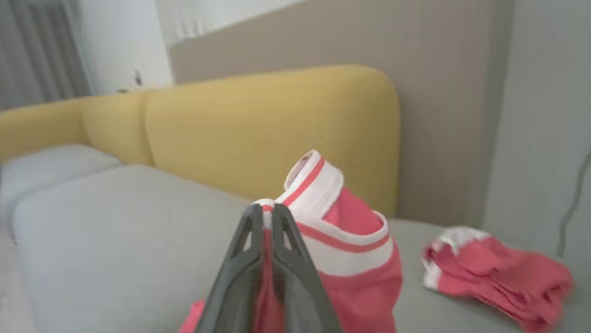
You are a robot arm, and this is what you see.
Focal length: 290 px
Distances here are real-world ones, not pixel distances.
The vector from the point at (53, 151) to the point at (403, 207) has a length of 2.162m.
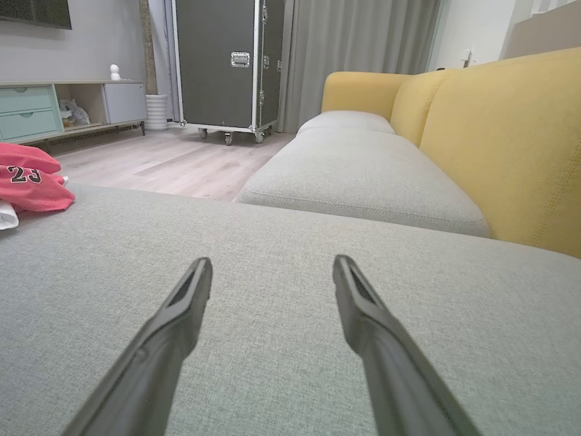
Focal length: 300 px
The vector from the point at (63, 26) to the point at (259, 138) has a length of 1.748m.
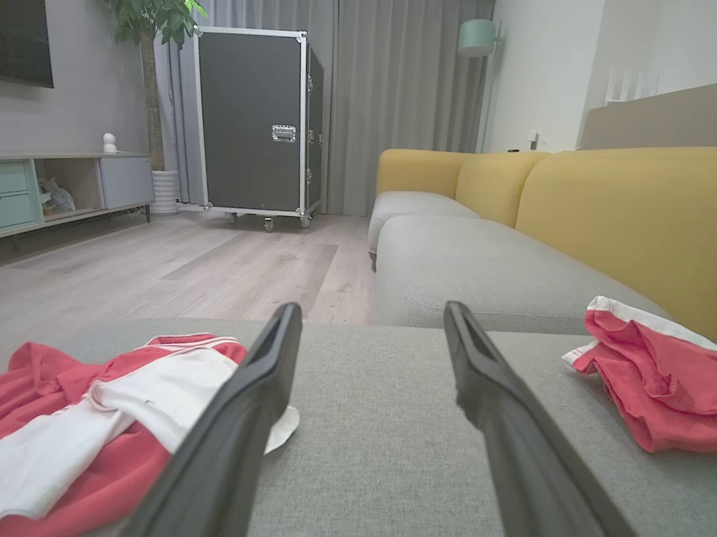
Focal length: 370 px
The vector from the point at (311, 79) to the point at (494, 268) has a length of 2.320m.
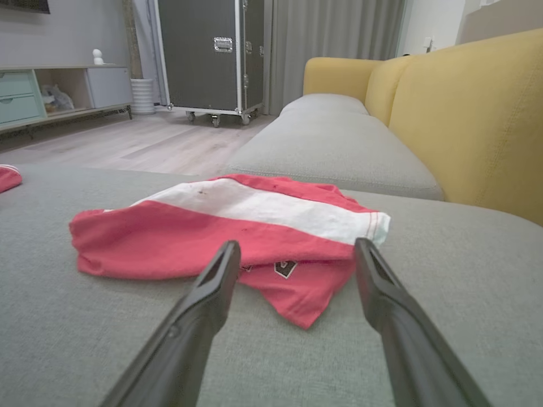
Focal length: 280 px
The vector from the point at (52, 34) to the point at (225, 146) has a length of 1.784m.
